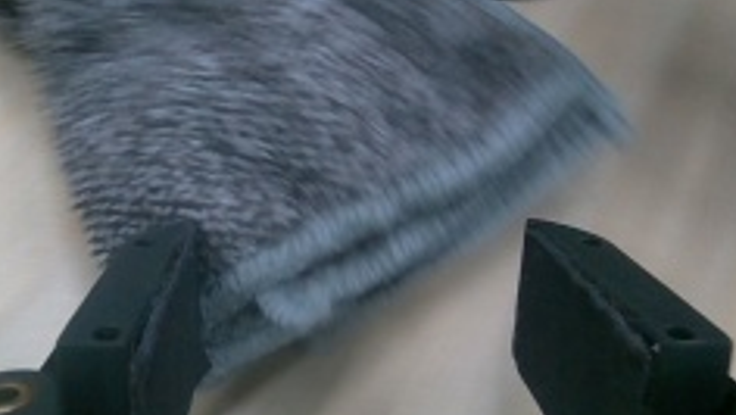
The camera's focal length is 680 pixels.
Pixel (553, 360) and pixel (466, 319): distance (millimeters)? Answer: 56 millimetres.
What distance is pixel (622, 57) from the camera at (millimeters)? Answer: 211 millimetres.
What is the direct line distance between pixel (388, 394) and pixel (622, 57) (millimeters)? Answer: 135 millimetres.
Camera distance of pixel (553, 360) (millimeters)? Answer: 87 millimetres.
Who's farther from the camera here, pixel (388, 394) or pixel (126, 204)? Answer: Pixel (388, 394).
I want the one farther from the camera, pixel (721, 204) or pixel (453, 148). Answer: Pixel (721, 204).
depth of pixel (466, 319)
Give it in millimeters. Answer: 143 millimetres.
